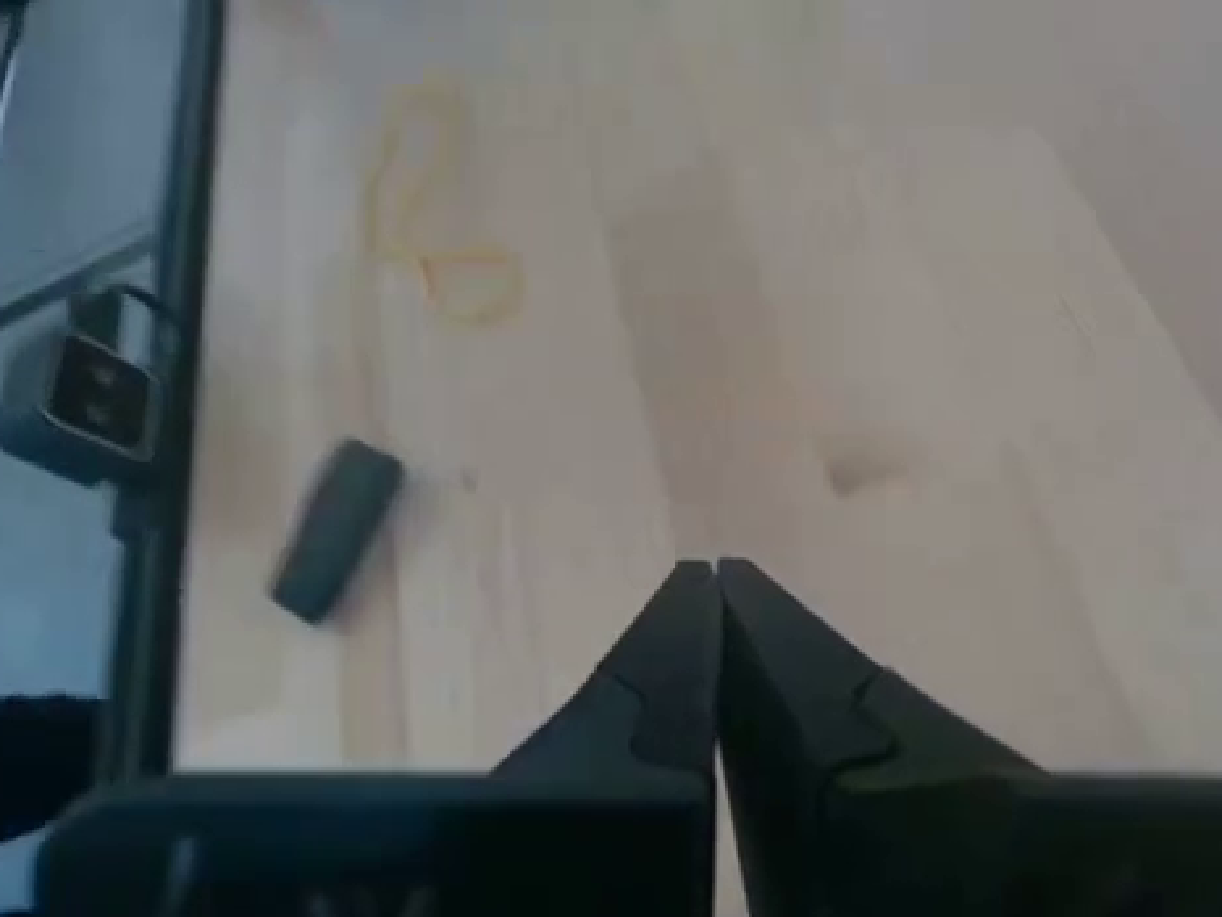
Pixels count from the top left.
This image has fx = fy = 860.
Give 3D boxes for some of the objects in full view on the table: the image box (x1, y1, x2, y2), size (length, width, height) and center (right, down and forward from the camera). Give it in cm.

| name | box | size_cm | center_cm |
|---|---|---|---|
| dark gray eraser | [271, 439, 402, 623] | [5.9, 2.0, 1.8] | [-8.9, 2.5, 28.5] |

